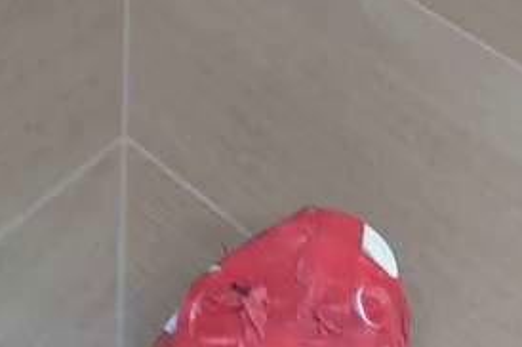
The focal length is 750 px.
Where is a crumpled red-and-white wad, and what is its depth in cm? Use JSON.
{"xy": [286, 321], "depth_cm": 20.3}
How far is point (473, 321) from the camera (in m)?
0.25
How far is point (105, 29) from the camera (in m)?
0.31
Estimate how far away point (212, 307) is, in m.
0.21
